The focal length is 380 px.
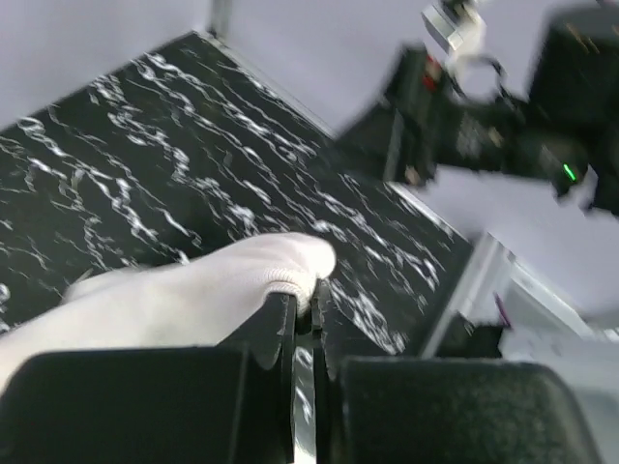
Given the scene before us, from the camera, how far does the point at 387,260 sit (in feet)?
2.265

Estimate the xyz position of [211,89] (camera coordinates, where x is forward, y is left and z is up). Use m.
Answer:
(0.725, 0.193, 0.283)

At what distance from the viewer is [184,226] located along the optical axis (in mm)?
593

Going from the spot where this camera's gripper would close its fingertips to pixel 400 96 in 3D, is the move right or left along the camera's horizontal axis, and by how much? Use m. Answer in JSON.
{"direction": "right", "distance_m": 0.066}

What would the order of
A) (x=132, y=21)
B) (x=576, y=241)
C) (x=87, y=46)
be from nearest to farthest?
(x=87, y=46)
(x=132, y=21)
(x=576, y=241)

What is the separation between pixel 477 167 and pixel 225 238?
0.414 metres

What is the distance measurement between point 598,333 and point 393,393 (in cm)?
93.7

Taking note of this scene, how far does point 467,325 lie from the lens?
2.230 feet

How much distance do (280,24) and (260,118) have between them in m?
0.184

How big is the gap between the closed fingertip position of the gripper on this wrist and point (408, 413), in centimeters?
11.3

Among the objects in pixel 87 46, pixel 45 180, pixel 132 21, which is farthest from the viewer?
pixel 132 21

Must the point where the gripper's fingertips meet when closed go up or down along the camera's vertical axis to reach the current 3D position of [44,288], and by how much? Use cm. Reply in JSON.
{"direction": "down", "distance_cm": 5.1}

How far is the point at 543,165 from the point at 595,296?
630 millimetres

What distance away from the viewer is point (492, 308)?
0.722 meters

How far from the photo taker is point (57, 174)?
1.850 feet

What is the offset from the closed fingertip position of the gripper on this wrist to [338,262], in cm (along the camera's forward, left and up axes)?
(50.8, -4.9, -2.7)

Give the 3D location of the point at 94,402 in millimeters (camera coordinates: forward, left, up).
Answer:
(31, 18, -14)

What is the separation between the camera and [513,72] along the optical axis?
1.808 ft

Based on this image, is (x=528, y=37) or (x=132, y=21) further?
(x=132, y=21)

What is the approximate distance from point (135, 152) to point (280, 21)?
371 mm

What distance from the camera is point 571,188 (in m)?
0.279

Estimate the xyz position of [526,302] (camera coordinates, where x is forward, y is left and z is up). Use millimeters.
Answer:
(759, -437, -135)

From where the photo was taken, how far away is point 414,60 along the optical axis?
0.856 ft

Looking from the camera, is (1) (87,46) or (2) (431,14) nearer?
(2) (431,14)

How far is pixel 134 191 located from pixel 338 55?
1.425 ft

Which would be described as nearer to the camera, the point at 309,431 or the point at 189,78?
the point at 309,431

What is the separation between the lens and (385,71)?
0.665 meters
